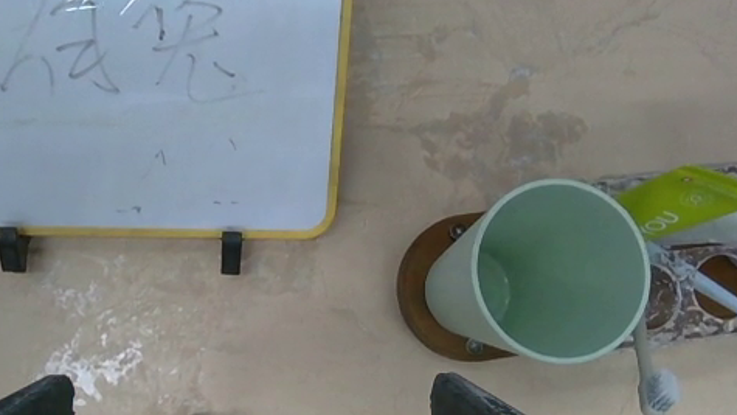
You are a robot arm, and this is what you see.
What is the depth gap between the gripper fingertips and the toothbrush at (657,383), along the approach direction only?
6.6cm in the pointing direction.
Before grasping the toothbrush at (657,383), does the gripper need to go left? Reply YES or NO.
NO.
